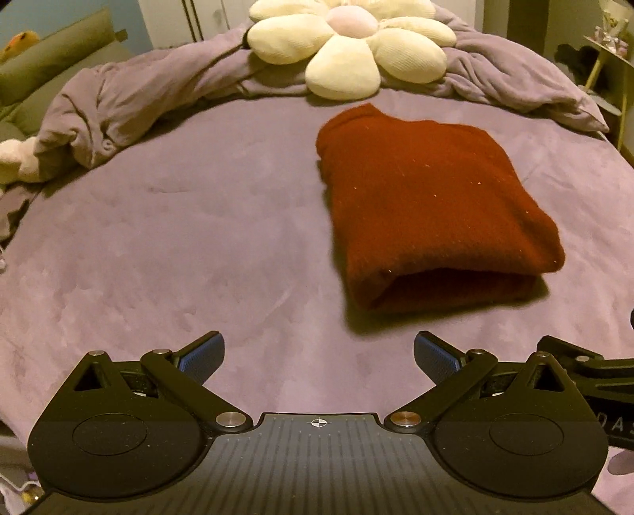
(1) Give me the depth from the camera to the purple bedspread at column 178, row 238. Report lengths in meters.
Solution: It's about 0.374 m away.
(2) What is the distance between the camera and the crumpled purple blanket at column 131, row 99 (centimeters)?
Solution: Somewhere near 51.9 cm.
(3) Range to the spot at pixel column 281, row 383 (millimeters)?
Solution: Roughly 240 mm.
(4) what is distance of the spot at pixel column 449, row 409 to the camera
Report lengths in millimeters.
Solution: Roughly 66 mm.
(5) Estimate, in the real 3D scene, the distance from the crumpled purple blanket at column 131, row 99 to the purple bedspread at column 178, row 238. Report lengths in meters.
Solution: They're about 0.457 m apart.
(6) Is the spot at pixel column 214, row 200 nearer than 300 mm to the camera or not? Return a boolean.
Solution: false
